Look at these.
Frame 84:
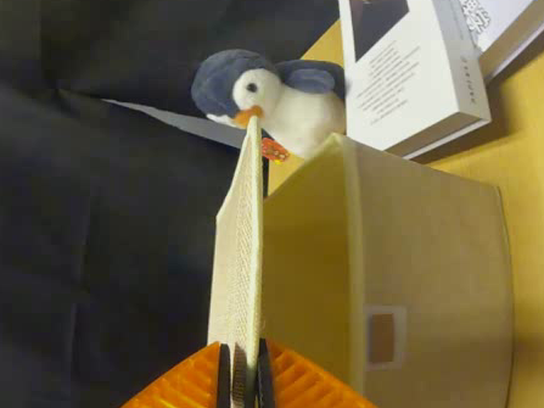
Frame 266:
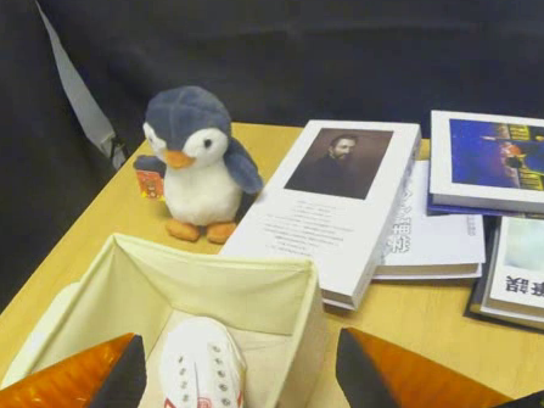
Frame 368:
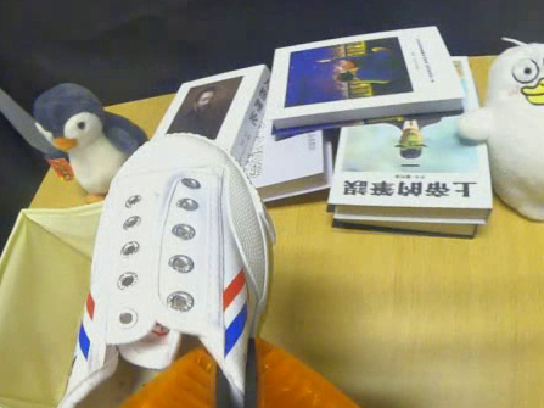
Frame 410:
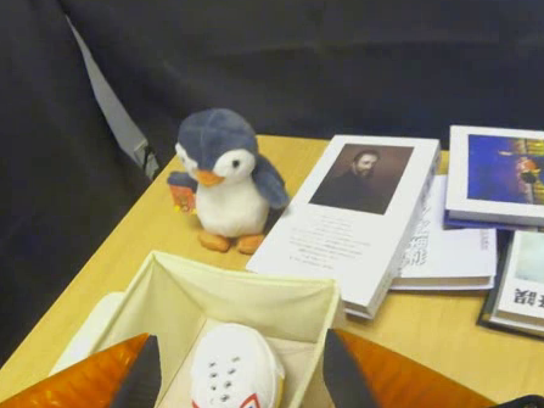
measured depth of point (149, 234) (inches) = 28
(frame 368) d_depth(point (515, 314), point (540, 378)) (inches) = 2
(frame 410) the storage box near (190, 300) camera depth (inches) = 18
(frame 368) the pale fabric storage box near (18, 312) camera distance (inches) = 16
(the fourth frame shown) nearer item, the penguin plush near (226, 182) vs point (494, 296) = point (494, 296)
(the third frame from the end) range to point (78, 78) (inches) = 37
